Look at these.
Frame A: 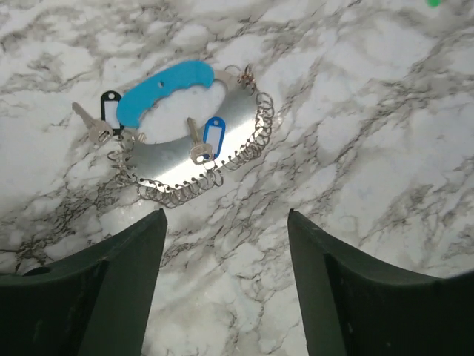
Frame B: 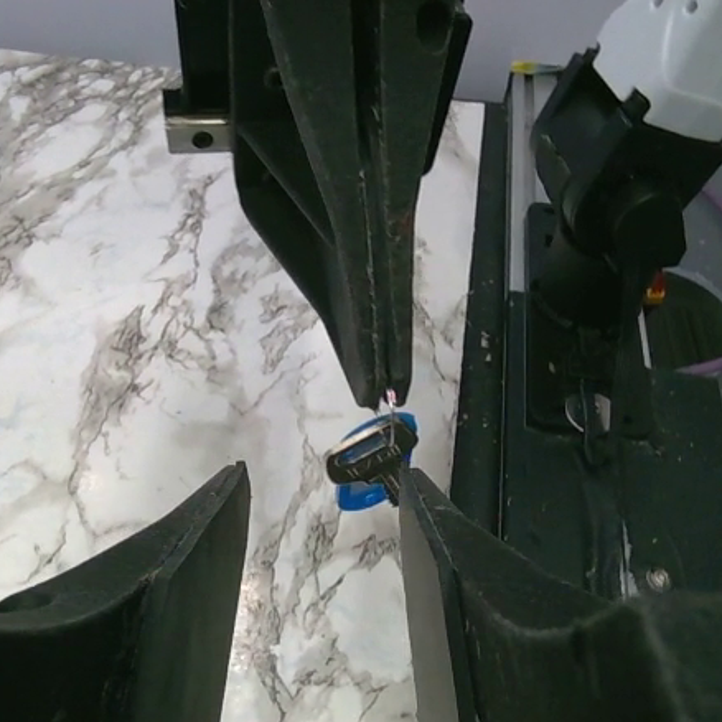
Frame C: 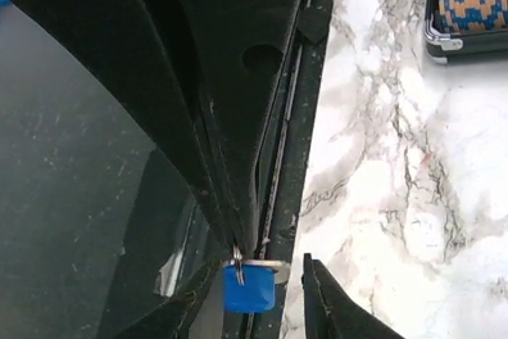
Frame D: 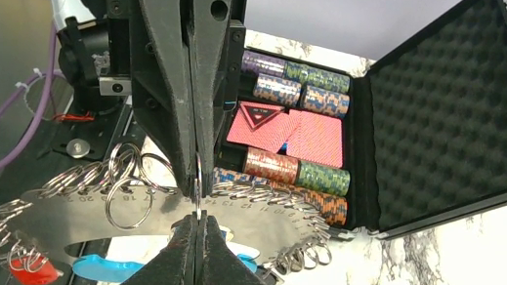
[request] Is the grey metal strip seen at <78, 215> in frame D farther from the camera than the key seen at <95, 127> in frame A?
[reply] no
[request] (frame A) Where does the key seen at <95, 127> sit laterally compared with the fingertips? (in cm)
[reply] 14.5 cm to the left
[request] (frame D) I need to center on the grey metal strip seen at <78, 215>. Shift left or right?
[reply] left
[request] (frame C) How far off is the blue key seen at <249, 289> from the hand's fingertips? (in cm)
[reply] 2.3 cm
